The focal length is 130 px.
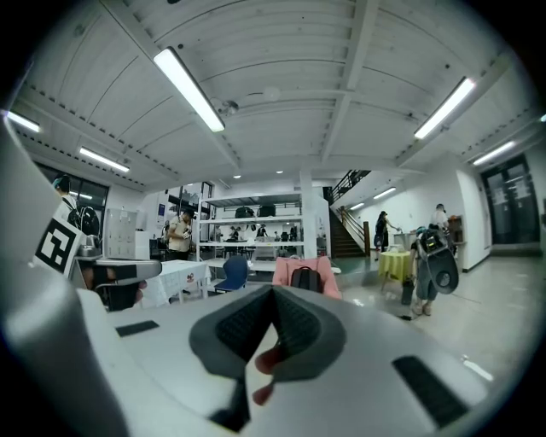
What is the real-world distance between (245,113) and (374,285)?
390.4 centimetres

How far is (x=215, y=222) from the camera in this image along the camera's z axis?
216.9 centimetres

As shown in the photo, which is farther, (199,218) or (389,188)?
(389,188)

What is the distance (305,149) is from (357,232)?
3.90m

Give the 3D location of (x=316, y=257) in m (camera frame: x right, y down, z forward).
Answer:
(0.777, 0.696, 2.284)

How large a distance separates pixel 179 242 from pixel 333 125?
10.378ft

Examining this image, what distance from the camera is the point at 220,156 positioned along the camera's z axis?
2.54m

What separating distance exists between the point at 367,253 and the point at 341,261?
1339 millimetres

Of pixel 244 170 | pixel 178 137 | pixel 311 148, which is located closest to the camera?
pixel 178 137

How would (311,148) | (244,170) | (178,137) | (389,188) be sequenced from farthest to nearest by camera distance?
(389,188) > (244,170) > (311,148) > (178,137)

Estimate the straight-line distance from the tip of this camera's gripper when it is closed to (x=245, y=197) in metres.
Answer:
2.21

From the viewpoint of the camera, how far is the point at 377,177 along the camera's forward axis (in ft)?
11.32

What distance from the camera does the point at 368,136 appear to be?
72.54 inches

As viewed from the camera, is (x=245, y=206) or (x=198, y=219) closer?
(x=198, y=219)

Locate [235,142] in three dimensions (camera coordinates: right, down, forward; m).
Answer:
(-0.741, -1.453, 2.162)

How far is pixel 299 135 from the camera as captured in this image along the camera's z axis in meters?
2.04

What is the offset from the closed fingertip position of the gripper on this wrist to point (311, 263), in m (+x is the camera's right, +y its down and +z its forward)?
(0.449, 0.459, 1.340)

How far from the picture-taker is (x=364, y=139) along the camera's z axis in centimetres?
193.6

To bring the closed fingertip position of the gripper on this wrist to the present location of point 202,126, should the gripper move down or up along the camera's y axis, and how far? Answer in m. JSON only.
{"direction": "up", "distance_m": 1.374}

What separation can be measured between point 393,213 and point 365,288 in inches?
130.64

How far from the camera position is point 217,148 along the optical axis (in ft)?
7.39

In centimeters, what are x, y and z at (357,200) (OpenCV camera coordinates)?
(374.6, -89.0, 515.6)

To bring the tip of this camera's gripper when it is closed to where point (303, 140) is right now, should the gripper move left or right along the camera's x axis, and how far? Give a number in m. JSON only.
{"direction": "right", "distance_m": 0.553}

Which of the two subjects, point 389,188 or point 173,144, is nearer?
point 173,144

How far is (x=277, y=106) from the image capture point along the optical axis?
144.0cm

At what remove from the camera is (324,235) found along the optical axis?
427.6 cm

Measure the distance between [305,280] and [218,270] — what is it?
2342 mm
